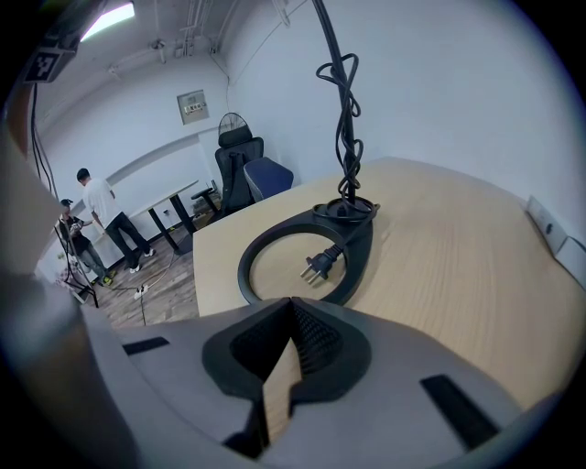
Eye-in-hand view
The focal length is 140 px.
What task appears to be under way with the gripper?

Possibly reaching for a power plug

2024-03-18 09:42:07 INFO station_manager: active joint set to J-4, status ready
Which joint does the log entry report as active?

J-4

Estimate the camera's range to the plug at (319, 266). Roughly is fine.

Approximately 139 mm

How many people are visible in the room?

Two people

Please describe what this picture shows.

A gripper is held before a light wooden table bearing a black stand with a ring-shaped base and a cord wrapped around its pole, while two people and some office chairs are visible in the room behind.

